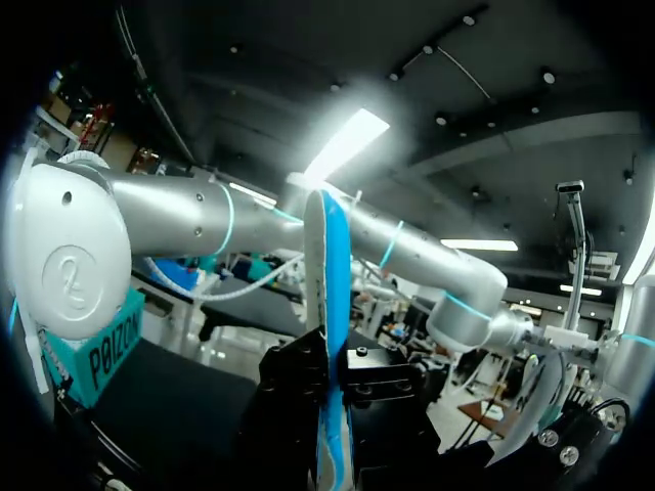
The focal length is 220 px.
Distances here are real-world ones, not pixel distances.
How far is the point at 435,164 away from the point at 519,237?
2.428m

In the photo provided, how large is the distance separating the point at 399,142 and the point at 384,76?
36.11 inches

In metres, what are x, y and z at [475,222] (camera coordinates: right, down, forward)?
(2.432, -0.497, 3.126)

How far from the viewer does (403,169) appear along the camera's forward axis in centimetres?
264.7

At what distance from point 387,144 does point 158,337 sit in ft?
9.959

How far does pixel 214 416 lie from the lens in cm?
35.9

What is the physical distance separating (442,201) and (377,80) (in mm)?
2107

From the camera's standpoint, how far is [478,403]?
0.826 m

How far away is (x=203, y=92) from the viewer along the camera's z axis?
2157 mm

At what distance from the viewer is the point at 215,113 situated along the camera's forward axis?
8.612ft

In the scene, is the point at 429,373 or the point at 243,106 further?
the point at 243,106

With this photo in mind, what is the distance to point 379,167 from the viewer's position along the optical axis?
9.477 ft

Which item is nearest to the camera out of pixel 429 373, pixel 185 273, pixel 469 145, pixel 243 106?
pixel 185 273

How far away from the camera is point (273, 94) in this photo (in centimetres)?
211.6

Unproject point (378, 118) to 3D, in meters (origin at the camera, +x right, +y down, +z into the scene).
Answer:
(0.387, -1.162, 1.603)

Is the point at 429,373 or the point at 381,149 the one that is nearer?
the point at 429,373

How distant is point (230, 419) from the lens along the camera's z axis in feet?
1.245
